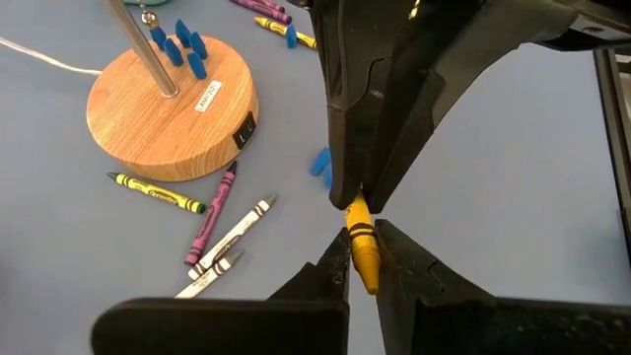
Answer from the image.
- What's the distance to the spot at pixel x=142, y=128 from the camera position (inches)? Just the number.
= 10.0
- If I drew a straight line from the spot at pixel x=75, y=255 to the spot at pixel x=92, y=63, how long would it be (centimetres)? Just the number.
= 20.3
